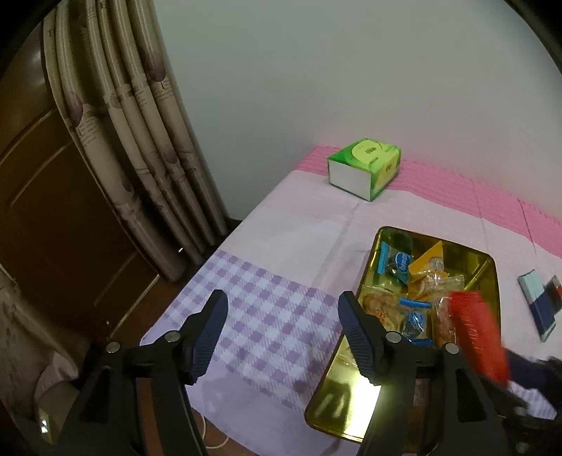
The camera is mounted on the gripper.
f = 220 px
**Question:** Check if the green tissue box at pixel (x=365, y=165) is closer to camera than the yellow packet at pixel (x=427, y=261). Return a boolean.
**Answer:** false

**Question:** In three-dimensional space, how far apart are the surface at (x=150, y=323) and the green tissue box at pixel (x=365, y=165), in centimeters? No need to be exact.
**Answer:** 107 centimeters

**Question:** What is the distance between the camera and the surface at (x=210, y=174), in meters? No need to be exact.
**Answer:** 0.90 meters

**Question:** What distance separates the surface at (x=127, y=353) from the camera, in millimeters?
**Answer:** 61 millimeters

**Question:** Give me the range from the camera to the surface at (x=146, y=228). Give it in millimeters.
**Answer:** 721 millimeters

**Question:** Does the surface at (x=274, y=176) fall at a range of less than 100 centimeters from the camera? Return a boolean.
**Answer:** true

